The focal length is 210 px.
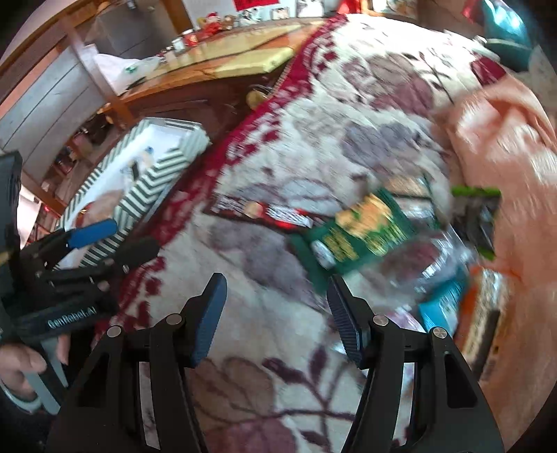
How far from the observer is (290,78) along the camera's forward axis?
356mm

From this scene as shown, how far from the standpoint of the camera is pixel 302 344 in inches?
5.78

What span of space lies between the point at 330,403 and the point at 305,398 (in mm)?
20

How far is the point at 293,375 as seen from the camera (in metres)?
0.137

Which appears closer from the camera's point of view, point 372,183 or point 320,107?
point 372,183

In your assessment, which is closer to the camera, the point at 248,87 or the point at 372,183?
the point at 372,183

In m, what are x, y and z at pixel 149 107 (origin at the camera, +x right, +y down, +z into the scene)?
(-0.581, -0.555, 0.749)

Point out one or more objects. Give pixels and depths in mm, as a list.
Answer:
- bar (264, 210): 194 mm
- box (153, 181): 230 mm
- green bag (362, 233): 155 mm

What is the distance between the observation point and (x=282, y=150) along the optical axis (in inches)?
9.73

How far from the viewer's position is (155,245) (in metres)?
0.146

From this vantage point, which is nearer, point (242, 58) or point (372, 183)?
point (372, 183)

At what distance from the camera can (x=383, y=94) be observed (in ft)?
0.929

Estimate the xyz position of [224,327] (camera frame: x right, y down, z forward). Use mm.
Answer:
(-43, 83, 163)

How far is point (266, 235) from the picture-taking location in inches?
7.33

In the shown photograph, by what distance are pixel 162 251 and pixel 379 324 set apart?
22.7cm

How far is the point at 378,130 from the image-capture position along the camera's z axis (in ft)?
0.787

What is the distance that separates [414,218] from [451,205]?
0.258ft

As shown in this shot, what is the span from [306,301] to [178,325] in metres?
0.107
